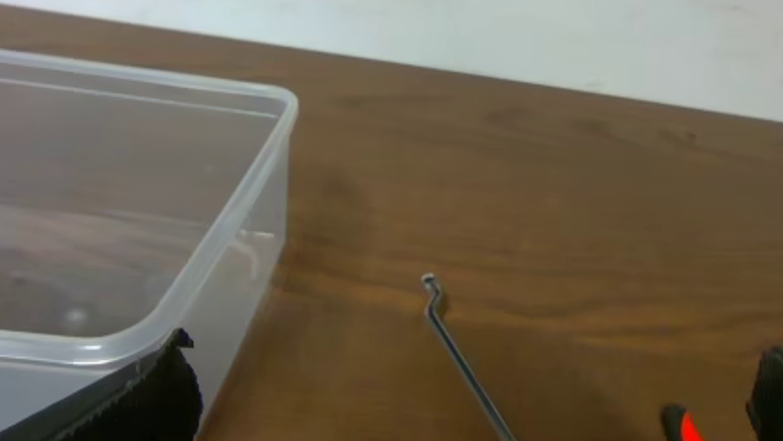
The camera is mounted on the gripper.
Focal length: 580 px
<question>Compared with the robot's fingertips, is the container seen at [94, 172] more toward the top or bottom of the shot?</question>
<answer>top</answer>
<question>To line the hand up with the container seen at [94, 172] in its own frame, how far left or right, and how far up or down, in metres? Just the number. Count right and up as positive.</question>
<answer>[-0.224, -0.066]</answer>
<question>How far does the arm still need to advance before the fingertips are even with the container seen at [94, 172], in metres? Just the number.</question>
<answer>0.240</answer>
